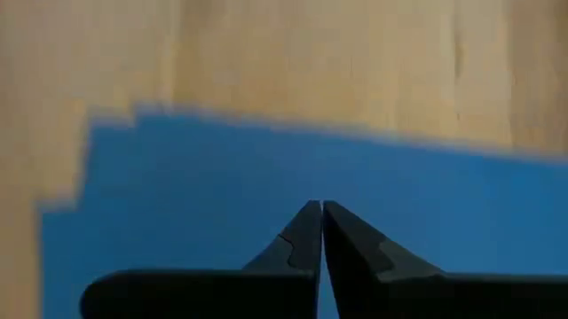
Judging by depth only, is pixel (394, 269) nearer to the viewer than pixel (206, 243)?
A. No
B. Yes
B. Yes
What distance separates pixel (471, 76) from the camera?
A. 7.8 in
B. 2.5 in
C. 4.4 in
A. 7.8 in
Pixel (274, 204) — depth?
A. 6.3 in
B. 2.4 in
C. 10.2 in
D. 3.9 in
A. 6.3 in
From where this photo was taken, how far away is pixel (212, 35)?
A. 11.1 in
B. 6.1 in
B. 6.1 in
